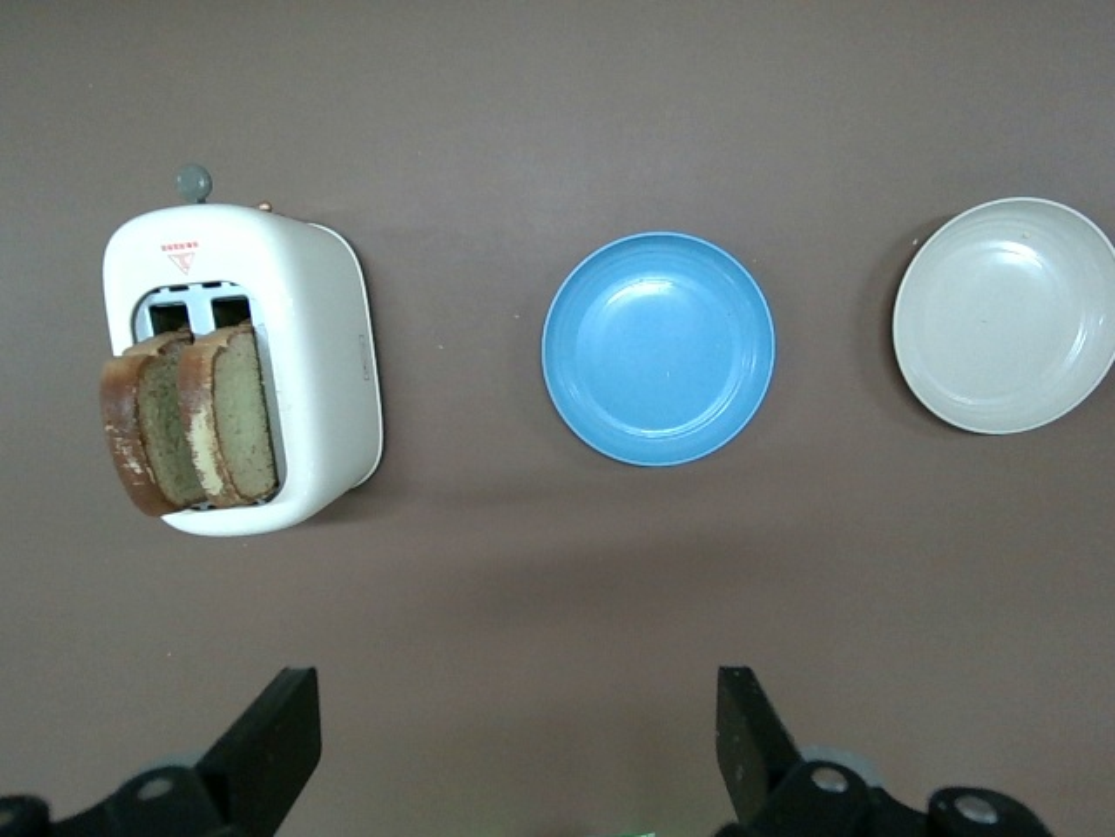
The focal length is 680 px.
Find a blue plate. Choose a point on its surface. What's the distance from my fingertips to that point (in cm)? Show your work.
Where the fingertips would meet: pixel (520, 681), depth ≈ 16.4 cm
Blue plate: pixel (659, 330), depth ≈ 59.2 cm
Ahead = object depth − fingertip depth = 59.2 − 16.4 = 42.8 cm
Right of the fingertips ≈ 9.5 cm
Down from the fingertips ≈ -14.6 cm
Total distance = √(ahead² + right² + down²) = √(42.8² + 9.5² + (-14.6)²) = 46.2 cm
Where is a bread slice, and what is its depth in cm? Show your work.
Pixel: (141, 414)
Edges: (143, 342), (158, 516)
Size in pixels = √((158 − 143)² + (516 − 342)²) = 175 px
Physical size ≈ 10.5 cm
Distance = focal length × physical size ÷ size in pixels = 680 × 10.5 ÷ 175 = 40.8 cm
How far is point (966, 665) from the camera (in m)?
0.645
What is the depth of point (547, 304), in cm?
59.5
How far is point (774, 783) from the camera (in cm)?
11.2
